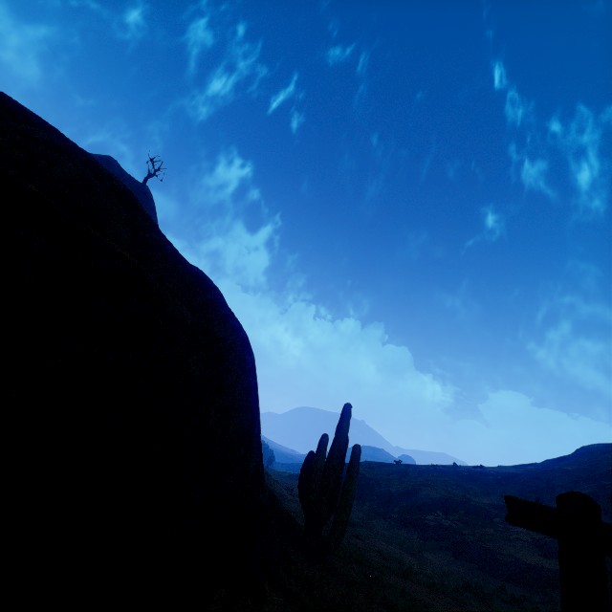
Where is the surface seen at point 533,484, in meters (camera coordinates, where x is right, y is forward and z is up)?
(22.35, 30.11, -17.55)

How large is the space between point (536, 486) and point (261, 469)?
115 ft

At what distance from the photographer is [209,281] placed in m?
8.82

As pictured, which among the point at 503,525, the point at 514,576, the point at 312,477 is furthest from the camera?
the point at 503,525

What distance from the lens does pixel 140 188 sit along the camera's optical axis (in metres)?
28.3

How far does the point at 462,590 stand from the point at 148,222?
1567cm

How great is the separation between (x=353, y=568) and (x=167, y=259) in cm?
1013

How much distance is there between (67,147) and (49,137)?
0.40 meters

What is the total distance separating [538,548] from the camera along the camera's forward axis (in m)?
16.7

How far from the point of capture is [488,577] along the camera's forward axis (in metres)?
14.3

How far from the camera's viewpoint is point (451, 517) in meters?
21.5

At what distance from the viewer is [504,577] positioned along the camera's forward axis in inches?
560

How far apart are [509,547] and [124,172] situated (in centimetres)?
4051

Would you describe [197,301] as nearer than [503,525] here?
Yes

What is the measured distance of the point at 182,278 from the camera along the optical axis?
26.1ft

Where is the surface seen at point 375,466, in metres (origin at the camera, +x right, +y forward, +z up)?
(9.25, 40.84, -21.38)

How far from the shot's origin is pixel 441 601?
8727mm

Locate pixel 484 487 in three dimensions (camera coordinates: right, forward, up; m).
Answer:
(18.47, 31.69, -18.76)

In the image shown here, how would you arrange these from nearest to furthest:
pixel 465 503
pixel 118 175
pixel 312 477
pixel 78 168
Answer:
pixel 78 168 → pixel 312 477 → pixel 465 503 → pixel 118 175

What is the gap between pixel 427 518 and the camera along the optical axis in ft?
72.5

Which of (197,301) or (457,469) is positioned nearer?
(197,301)

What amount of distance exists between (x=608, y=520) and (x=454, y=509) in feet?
28.9

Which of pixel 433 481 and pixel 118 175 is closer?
pixel 118 175
